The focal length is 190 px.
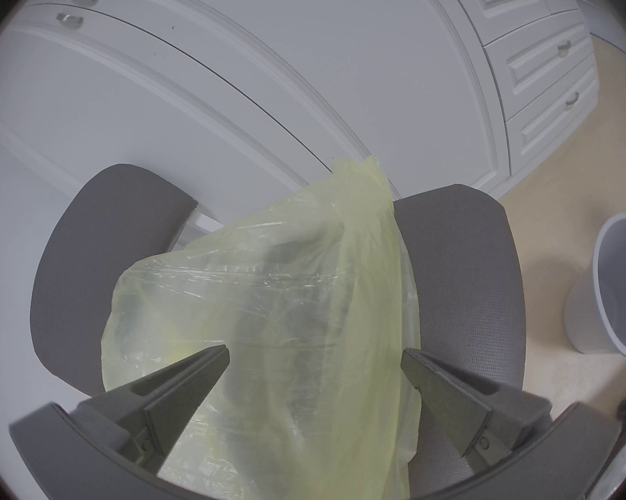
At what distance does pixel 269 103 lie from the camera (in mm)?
243

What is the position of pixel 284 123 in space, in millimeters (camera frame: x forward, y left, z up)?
(269, 45, 200)

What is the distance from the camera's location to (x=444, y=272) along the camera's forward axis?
0.412ft

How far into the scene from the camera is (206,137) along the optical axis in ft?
0.855

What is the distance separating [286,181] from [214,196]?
143 mm

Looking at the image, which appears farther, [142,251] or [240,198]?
[240,198]

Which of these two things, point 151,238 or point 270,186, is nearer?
point 151,238

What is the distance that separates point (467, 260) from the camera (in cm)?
11.7

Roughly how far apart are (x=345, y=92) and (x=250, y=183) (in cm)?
22.3

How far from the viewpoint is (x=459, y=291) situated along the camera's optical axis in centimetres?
11.2

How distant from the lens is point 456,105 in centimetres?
25.4

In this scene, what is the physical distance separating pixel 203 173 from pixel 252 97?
0.153m

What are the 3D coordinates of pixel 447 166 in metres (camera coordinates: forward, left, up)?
(0.350, -0.296, 0.187)

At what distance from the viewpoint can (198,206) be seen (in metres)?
0.343

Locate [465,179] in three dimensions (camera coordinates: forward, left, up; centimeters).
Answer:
(37.7, -37.3, 17.6)

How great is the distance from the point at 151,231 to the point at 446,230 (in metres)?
0.382

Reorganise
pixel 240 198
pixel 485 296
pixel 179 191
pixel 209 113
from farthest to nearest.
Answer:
pixel 240 198, pixel 179 191, pixel 209 113, pixel 485 296

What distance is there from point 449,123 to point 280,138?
32.2 cm

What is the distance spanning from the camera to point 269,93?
9.17 inches

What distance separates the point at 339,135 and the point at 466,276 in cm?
28.5

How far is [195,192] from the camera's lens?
32.2cm

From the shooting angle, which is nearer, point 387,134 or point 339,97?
point 339,97

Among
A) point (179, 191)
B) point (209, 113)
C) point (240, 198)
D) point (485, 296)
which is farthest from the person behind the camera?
point (240, 198)
